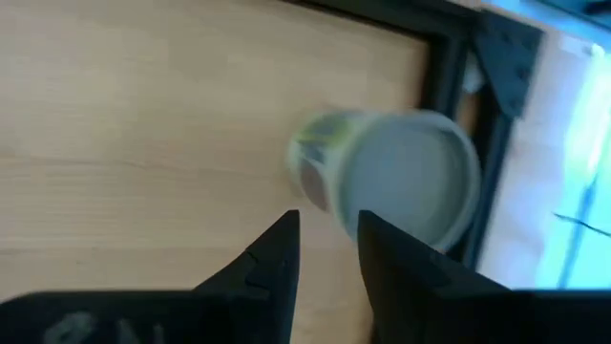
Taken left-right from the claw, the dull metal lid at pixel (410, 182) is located 0.031 meters right.
